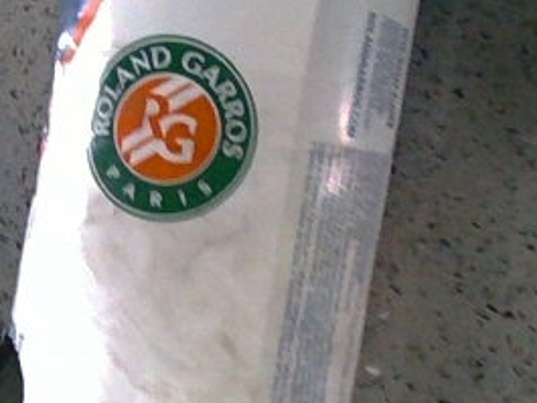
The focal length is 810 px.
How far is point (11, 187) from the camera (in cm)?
23.1
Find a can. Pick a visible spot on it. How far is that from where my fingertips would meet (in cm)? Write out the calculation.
Where the fingertips would meet: at (339, 364), depth ≈ 10.0 cm
Can: at (217, 258), depth ≈ 13.4 cm
Forward = object depth - fingertip depth = 13.4 - 10.0 = 3.4 cm
Right of the fingertips ≈ -1.8 cm
Down from the fingertips ≈ -1.0 cm
Distance = √(forward² + right² + down²) = √(3.4² + (-1.8)² + (-1.0)²) = 4.0 cm
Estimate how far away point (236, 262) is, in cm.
13.4
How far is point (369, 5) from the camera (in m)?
0.139
